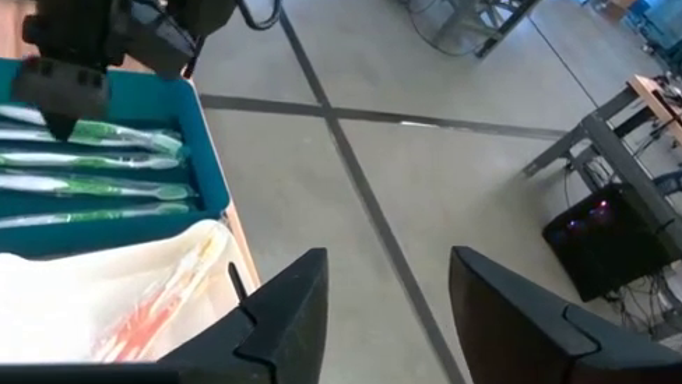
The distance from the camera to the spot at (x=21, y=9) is 0.56 m.
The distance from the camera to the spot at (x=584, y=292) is 2.40 m.
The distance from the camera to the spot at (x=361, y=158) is 2.14 m.
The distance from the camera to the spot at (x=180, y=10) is 0.33 m.
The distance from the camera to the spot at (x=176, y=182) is 0.52 m.
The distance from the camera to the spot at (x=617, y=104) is 2.44 m.
